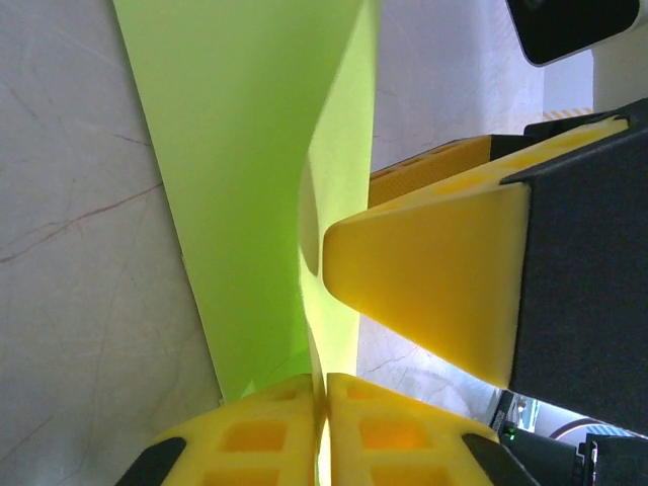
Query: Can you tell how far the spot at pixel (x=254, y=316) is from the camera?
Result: roughly 100 mm
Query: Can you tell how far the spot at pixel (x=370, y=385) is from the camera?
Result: roughly 83 mm
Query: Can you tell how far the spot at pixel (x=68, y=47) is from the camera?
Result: roughly 63 mm
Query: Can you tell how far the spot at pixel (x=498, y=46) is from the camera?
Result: roughly 286 mm
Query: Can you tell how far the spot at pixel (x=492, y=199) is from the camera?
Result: roughly 60 mm
